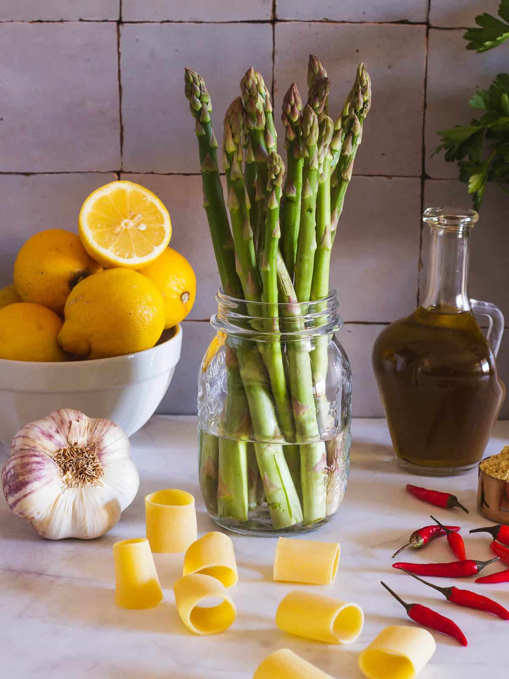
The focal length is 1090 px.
- Measure how far the bunch of asparagus at [277, 279] and the embossed glass jar at [273, 416] are from each other.
(A) 149 millimetres
(B) 295 millimetres
(C) 75 millimetres
- C
- I'd like the distance from the camera to the embossed glass jar at [273, 416].
(A) 597 millimetres
(B) 1237 millimetres
- A
- Work out how much farther the cut lemon segment at [124, 225] lies from the camera than the bunch of asparagus at [277, 279] does.
(A) 409 millimetres
(B) 106 millimetres
(C) 208 millimetres
(D) 802 millimetres
- B
- How far is the whole lemon at [113, 315] from the asparagus spear at [250, 378]?
(A) 110 millimetres
(B) 213 millimetres
- A
- Check: the whole lemon at [113, 315] nearer than 330 millimetres to camera?
(A) Yes
(B) No
- B
- Roughly how far is the cut lemon segment at [124, 225] from the red chili pepper at [445, 568] in the actual scene?
(A) 694 millimetres
(B) 451 millimetres
(C) 293 millimetres
(D) 1067 millimetres
- C
- The asparagus spear at [250, 378] closer than 1000 millimetres to the lens?
(A) Yes
(B) No
- A
